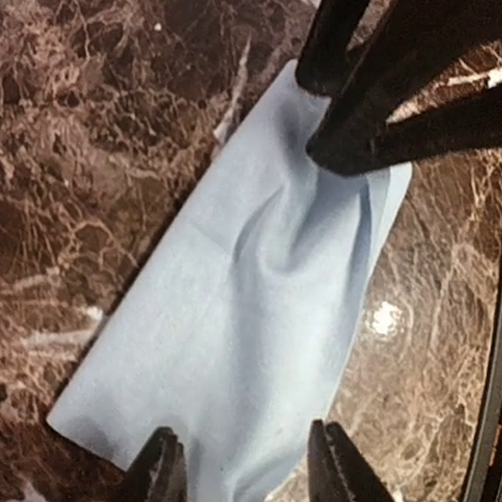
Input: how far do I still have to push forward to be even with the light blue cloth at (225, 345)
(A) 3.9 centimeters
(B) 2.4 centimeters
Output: A
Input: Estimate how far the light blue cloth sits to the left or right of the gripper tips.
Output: left by 0.6 centimeters
